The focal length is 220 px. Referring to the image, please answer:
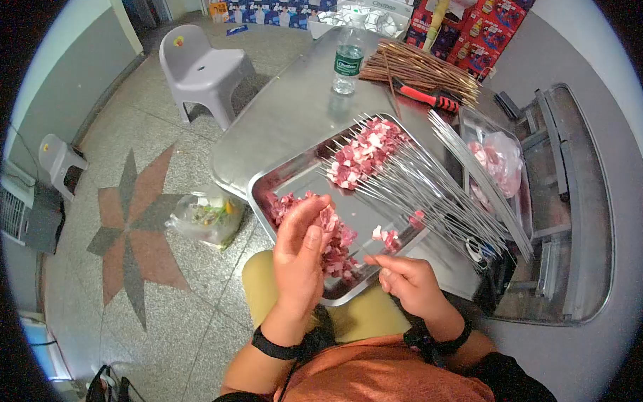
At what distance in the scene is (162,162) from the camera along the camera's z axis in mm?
1001

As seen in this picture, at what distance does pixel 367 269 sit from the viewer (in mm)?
362

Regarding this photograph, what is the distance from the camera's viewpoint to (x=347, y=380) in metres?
0.212

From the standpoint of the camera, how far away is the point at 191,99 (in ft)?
3.095

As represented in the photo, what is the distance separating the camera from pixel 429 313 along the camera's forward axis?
224 millimetres

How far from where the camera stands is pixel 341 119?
56.5 centimetres

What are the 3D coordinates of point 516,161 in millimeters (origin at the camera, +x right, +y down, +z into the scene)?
(467, -97, 355)

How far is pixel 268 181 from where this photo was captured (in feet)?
1.373

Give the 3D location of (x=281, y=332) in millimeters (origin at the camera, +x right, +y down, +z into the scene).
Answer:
(-51, 160, 226)

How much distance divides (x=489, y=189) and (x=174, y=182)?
4.240 ft

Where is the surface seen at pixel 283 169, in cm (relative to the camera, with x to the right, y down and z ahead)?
(-7.7, -6.3, 43.0)

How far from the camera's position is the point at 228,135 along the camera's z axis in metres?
0.470

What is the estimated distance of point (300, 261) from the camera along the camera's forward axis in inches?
8.76
